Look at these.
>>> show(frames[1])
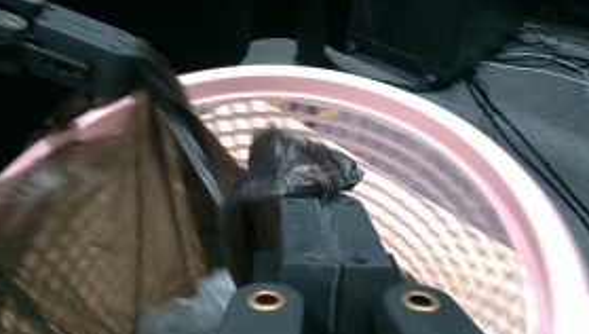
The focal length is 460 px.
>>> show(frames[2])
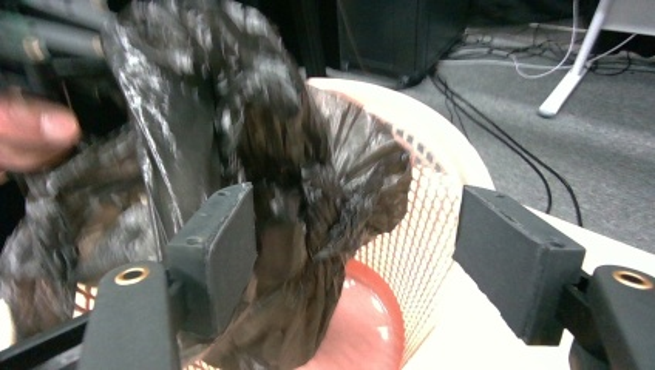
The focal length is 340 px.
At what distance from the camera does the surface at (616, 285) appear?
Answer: ~0.2ft.
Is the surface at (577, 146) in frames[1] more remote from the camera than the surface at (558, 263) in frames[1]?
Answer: Yes.
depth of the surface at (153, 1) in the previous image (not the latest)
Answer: ~4.4ft.
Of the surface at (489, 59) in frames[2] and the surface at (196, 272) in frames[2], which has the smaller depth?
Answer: The surface at (196, 272) in frames[2].
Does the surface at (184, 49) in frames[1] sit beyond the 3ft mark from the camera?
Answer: Yes.
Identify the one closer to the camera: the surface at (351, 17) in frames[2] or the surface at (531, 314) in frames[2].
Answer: The surface at (531, 314) in frames[2].
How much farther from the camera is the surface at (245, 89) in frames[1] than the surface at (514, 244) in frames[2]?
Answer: 0.7ft.
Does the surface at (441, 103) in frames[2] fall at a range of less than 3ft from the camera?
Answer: No.
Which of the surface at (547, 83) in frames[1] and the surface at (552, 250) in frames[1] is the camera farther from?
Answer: The surface at (547, 83) in frames[1].
